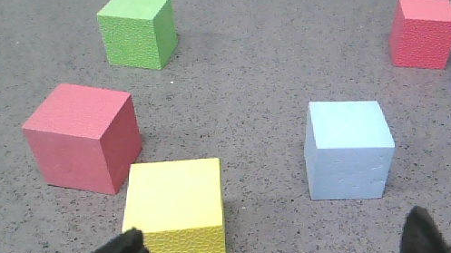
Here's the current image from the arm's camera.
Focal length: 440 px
Relative to the red-pink cube located at column 82, row 134, which way is the yellow cube located at column 174, row 196 in the photo: right or left?
a: right b: left
-> a
On the screen, to get to the red-pink cube located at column 82, row 134, which vertical direction does the yellow cube located at column 174, row 196 need to take?
a: down b: up
-> b
Where the green cube located at column 136, row 21 currently is, that's where the yellow cube located at column 174, row 196 should go; what's the move in the camera's left/right, up/down and forward/back directions?
a: right 3.3 in, down 6.7 in, forward 7.0 in b: left 3.3 in, down 6.7 in, forward 7.0 in c: left 3.3 in, up 6.7 in, forward 7.0 in d: right 3.3 in, up 6.7 in, forward 7.0 in
-> c
Is the red-pink cube located at column 82, row 134 narrow enough to fit between fingers with a 6 in opening?
a: Yes b: No
-> a
